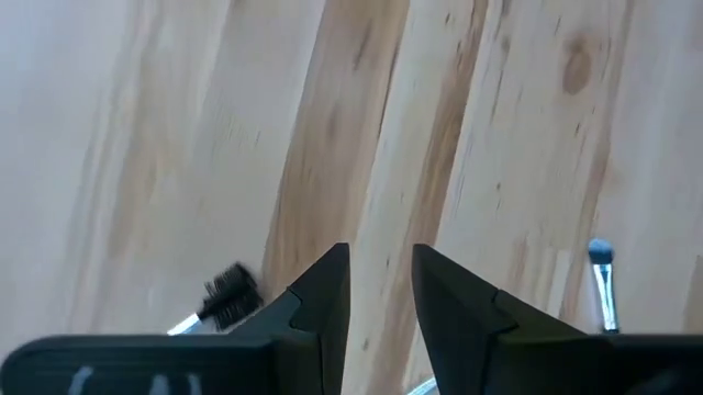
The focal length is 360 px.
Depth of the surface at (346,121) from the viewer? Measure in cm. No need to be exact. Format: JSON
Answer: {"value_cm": 18}
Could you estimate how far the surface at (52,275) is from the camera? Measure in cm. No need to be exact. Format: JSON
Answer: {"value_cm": 16}
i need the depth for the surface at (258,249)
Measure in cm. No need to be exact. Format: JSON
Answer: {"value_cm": 17}
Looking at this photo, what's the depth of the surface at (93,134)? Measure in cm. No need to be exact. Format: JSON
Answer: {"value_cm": 16}
